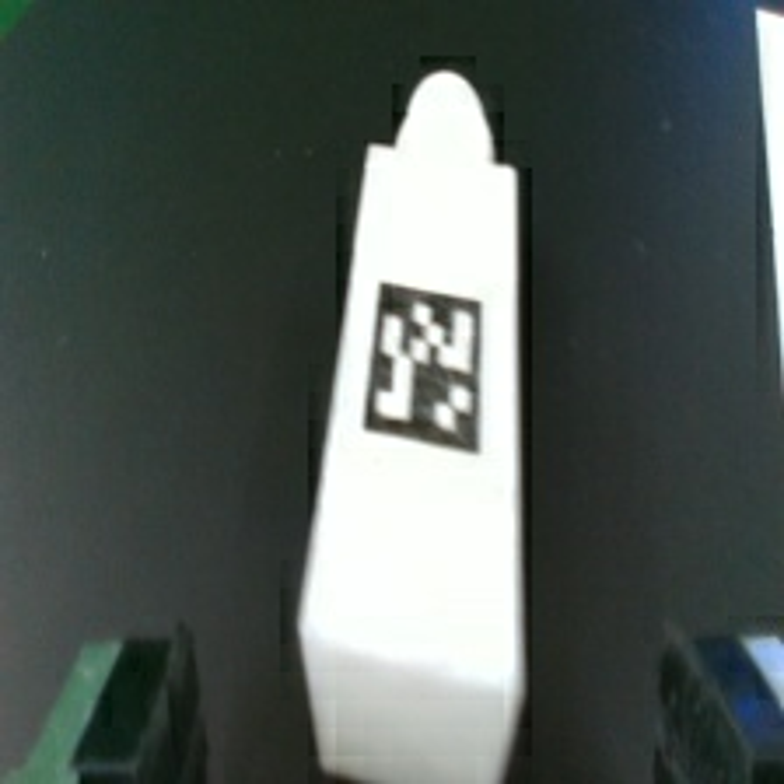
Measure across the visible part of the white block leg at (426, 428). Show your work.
Real size ≈ 3.0 cm
Opposite edges: (331, 430), (517, 428)
Size in the image = √((517 - 331)² + (430 - 428)²) = 186 px
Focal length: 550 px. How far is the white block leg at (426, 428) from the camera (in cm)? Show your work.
Distance = focal length · real size / size in the image = 550 · 3.0 / 186 = 8.9 cm
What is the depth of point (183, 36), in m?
0.186
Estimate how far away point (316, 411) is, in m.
0.129
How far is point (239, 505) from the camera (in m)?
0.120
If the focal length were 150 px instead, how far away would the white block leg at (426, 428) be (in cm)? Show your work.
Distance = focal length · real size / size in the image = 150 · 3.0 / 186 = 2.4 cm
